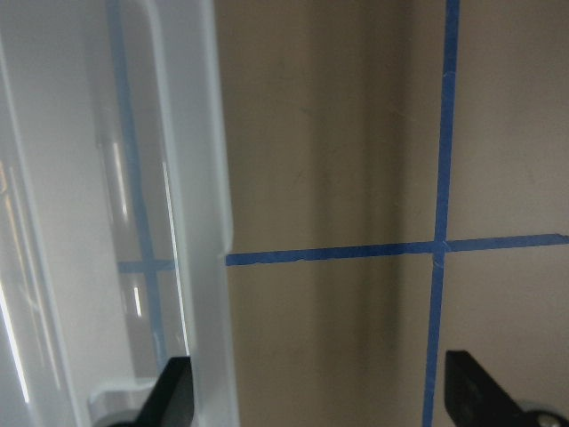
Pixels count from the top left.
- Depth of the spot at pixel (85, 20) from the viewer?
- ~0.281 m
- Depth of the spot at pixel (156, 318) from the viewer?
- ~0.343 m
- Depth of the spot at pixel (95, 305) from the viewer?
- ~0.335 m
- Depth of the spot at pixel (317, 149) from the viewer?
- ~0.315 m
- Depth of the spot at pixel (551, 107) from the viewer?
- ~0.318 m
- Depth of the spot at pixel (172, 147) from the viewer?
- ~0.307 m
